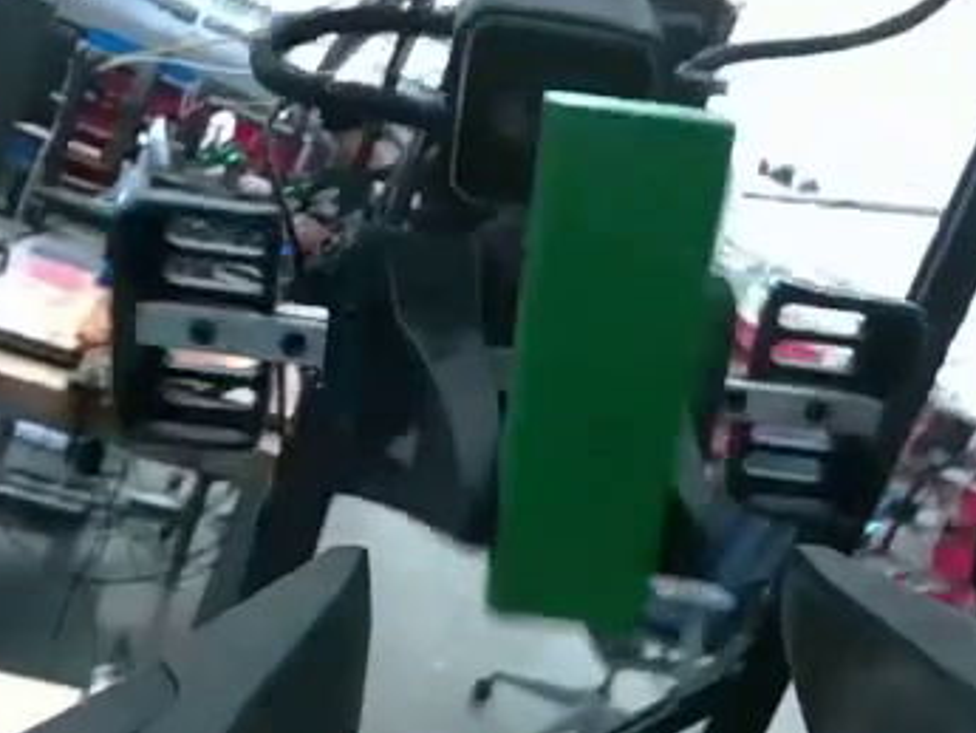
**How far does the upright green block sit to either side of the jaws?**
Right: 0.005 m.

**How far must the end effector move forward until its tips are level with the upright green block?
A) 0.013 m B) 0.007 m C) 0.046 m D) 0.024 m**
D) 0.024 m

**In the wrist camera's image, what's the vertical gap between the upright green block and the gripper's pointing direction?
A) up: 0.025 m B) down: 0.025 m**
A) up: 0.025 m

